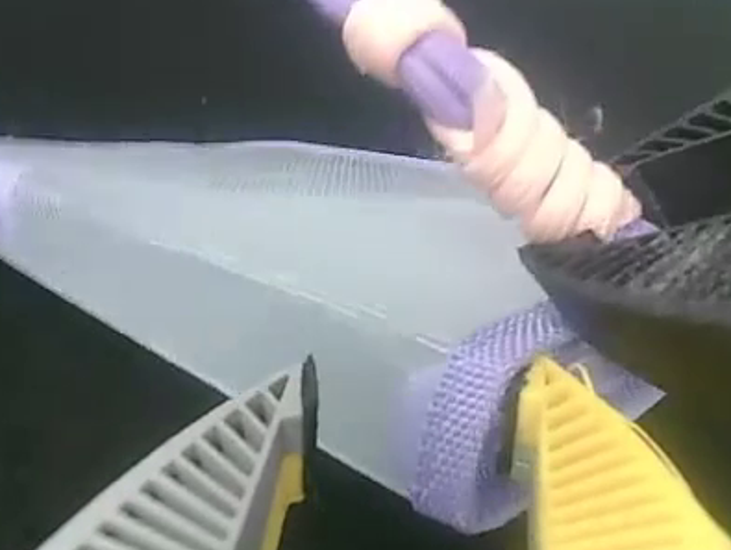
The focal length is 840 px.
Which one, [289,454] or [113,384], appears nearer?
[289,454]

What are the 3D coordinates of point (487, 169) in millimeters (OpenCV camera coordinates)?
(19, -16, 129)

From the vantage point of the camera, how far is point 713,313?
87mm

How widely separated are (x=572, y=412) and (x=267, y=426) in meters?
0.043

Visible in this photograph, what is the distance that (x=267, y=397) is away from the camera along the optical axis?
0.402 ft

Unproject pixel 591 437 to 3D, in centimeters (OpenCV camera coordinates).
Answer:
(3.0, 2.1, 10.9)

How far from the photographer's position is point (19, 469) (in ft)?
0.834

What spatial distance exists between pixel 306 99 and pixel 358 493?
0.651ft

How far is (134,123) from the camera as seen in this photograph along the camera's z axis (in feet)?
1.169

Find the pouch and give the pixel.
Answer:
[232,258]

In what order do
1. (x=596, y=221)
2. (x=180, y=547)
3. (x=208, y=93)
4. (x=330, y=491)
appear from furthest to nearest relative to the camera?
(x=208, y=93) > (x=330, y=491) > (x=596, y=221) > (x=180, y=547)

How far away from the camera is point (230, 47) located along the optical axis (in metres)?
0.404

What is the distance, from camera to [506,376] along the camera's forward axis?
13.3 centimetres

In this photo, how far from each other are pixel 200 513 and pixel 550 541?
0.040 meters

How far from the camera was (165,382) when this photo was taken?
0.282 meters

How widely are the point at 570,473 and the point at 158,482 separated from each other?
50 millimetres

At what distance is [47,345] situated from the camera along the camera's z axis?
0.284 meters
